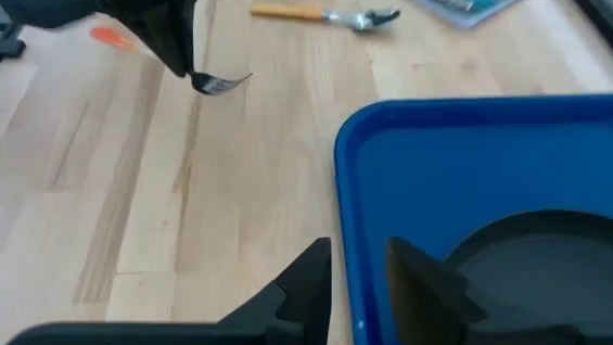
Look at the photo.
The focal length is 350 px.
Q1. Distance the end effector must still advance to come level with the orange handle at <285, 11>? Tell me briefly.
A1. 39.6cm or so.

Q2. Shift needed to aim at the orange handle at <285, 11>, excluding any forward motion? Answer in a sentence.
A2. Shift 5.8cm to the left and 11.3cm up.

